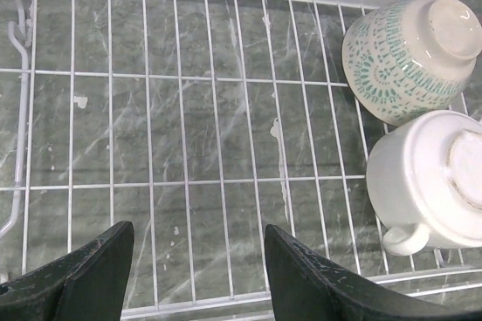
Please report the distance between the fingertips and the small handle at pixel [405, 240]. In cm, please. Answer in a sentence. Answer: The gap from the gripper tips to the small handle at pixel [405, 240] is around 17.3 cm.
